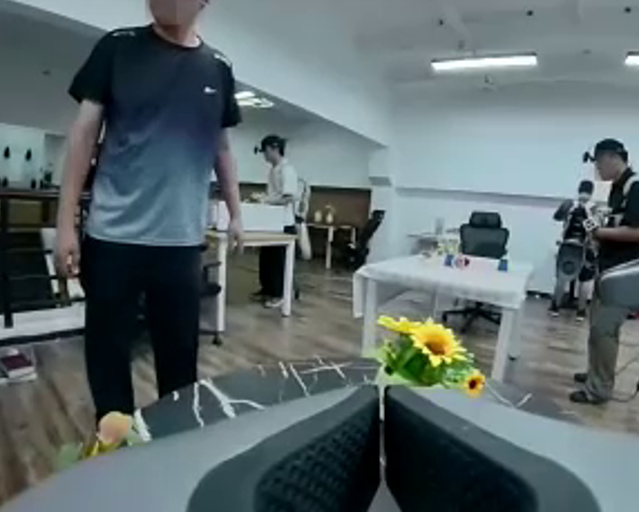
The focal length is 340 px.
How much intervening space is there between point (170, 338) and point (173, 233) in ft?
1.204

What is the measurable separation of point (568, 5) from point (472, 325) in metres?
3.828

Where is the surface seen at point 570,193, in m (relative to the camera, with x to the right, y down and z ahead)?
(3.556, -0.855, 3.924)

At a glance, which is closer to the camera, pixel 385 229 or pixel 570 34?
pixel 570 34

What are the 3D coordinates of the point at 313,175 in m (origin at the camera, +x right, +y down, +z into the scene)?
(-0.132, -1.581, 6.546)

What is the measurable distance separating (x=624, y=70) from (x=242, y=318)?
221.42 inches

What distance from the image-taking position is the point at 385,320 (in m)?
0.573

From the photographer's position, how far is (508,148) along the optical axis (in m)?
4.403

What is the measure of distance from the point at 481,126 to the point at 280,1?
134.87 inches

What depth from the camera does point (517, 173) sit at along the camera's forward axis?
436.8cm

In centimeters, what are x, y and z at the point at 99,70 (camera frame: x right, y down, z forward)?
(-66.5, -52.1, 84.2)

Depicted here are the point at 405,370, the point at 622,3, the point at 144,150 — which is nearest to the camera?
the point at 405,370

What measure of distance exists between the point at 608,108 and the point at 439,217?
3.133 m

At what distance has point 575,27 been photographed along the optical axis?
2672 mm

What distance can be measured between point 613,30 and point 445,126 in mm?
2847

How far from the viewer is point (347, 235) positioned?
20.477 ft

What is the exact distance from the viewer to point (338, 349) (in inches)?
103.36

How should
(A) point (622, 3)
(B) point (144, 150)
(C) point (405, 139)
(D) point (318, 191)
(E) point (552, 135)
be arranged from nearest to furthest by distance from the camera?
1. (B) point (144, 150)
2. (A) point (622, 3)
3. (E) point (552, 135)
4. (C) point (405, 139)
5. (D) point (318, 191)

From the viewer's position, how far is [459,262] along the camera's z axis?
2.004 metres

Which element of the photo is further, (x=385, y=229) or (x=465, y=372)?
(x=385, y=229)

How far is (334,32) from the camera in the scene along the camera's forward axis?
394.6 centimetres

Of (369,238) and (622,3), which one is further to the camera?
(369,238)

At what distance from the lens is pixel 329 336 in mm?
2890
